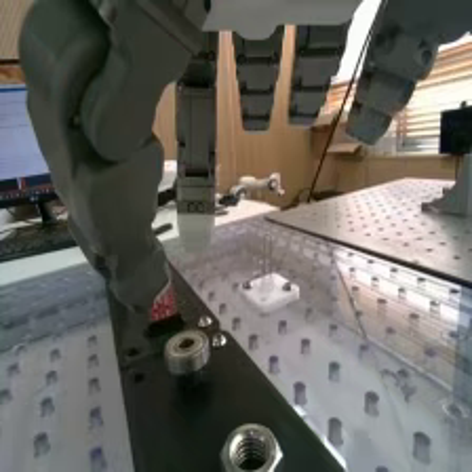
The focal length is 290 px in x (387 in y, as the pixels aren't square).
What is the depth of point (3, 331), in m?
0.244
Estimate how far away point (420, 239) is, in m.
0.321
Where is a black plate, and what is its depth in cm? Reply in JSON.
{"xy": [169, 422], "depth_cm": 13.1}
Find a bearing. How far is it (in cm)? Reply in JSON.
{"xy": [188, 363], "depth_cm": 14.3}
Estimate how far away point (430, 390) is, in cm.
13.9
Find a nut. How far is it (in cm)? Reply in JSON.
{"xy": [232, 454], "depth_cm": 9.4}
